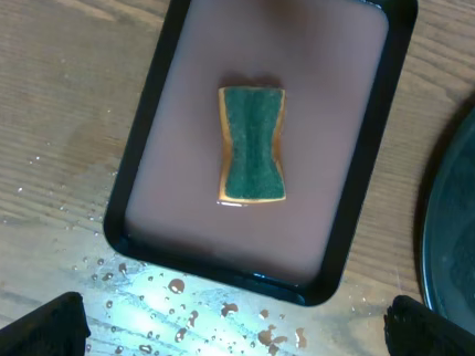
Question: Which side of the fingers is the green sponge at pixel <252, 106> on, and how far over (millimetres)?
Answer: 12mm to the right.

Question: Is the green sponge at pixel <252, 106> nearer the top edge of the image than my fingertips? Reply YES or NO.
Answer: YES.

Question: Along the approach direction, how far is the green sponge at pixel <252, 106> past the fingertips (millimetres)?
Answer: Approximately 212mm.

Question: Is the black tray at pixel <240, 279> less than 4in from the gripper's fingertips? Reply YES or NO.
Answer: NO.

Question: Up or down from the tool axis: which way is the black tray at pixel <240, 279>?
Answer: Down.

